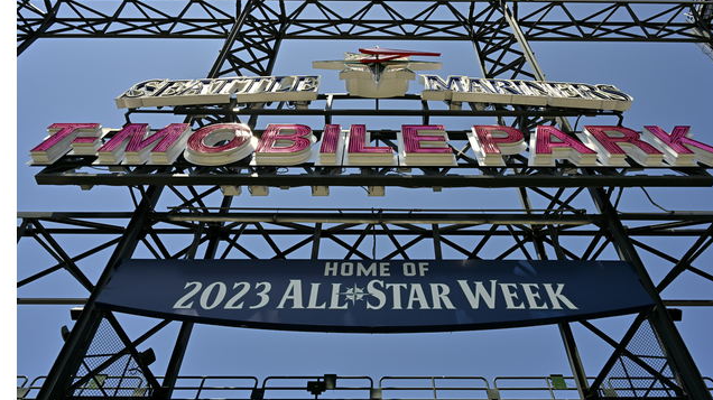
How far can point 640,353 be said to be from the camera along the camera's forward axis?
9622 millimetres

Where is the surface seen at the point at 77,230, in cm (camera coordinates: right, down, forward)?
(-700, 76, 1270)

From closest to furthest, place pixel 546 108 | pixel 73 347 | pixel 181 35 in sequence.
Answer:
1. pixel 73 347
2. pixel 546 108
3. pixel 181 35

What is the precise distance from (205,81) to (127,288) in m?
5.99

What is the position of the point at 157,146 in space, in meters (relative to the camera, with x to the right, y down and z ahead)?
(-3.95, -1.07, 9.98)

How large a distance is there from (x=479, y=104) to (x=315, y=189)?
5533mm

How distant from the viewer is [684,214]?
1144 centimetres

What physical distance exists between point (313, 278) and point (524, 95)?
272 inches

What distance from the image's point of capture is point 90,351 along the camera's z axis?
909 centimetres

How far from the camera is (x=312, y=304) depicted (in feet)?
29.9

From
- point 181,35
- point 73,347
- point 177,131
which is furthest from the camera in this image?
point 181,35

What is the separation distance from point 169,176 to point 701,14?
827 inches

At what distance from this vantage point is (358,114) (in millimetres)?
11958

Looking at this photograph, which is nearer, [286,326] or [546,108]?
[286,326]

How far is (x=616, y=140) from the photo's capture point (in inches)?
409

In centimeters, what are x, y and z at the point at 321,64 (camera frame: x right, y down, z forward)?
(-95, -370, 1346)

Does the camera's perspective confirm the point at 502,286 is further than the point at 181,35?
No

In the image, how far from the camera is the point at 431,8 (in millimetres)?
19112

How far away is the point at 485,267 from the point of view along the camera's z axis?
990 cm

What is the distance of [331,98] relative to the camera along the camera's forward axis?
1273cm

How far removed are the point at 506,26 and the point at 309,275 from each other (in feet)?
44.8

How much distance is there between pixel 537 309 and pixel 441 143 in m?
3.74

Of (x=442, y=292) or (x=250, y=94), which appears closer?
(x=442, y=292)
